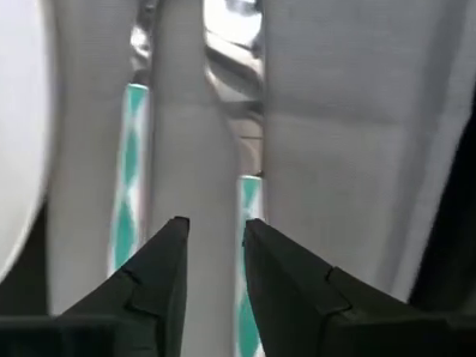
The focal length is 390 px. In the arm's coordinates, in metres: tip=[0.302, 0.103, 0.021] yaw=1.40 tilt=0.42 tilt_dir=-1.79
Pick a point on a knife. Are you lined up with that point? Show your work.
Knife: at (232, 7)
Where the gripper would land: (236, 222)
Offset right in the picture ~ -0.005 m
Offset up in the picture ~ 0.061 m
Picture right, in the arm's axes = (cos(yaw), sin(yaw)) = (cos(1.40), sin(1.40)) = (0.170, 0.985)
Picture up, in the arm's axes = (-sin(yaw), cos(yaw)) = (-0.985, 0.170)
Move = offset right * picture right + offset up * picture up = -0.005 * (0.170, 0.985) + 0.061 * (-0.985, 0.170) = (-0.061, 0.005) m
New position = tip + move = (0.302, 0.103) + (-0.061, 0.005) = (0.241, 0.108) m
Length of the move = sqrt((-0.061)**2 + 0.005**2) = 0.061 m
Lined up (within 0.02 m)? 0.061 >= 0.02, so no
